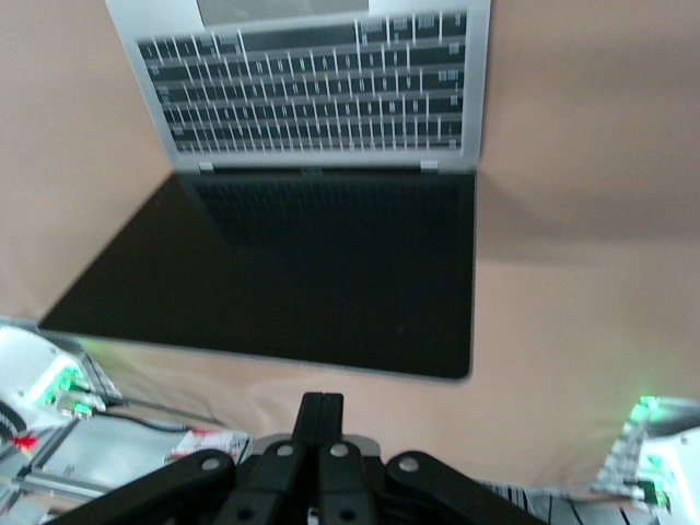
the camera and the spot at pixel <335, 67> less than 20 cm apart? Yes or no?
No.

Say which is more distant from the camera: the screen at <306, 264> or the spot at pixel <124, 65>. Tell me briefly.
The spot at pixel <124, 65> is farther.

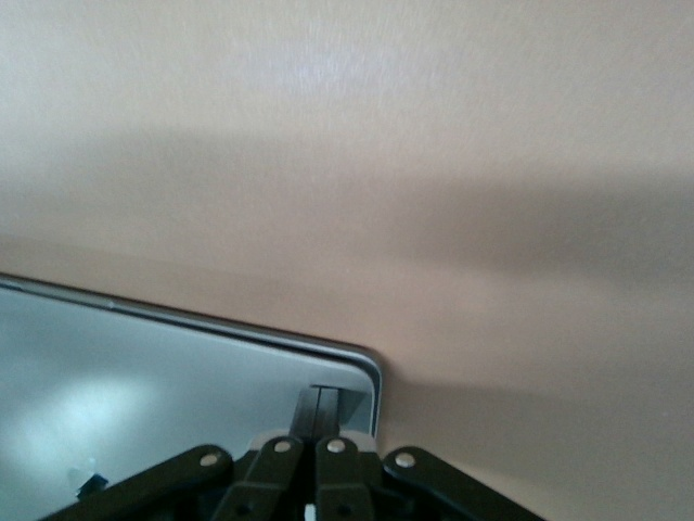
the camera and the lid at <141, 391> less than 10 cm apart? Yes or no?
No.

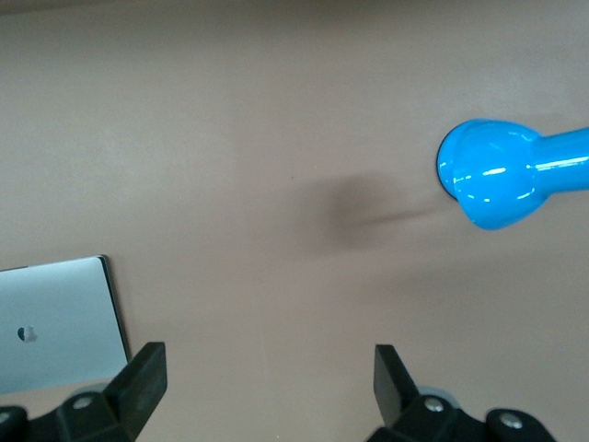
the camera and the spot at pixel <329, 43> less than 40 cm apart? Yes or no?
No.

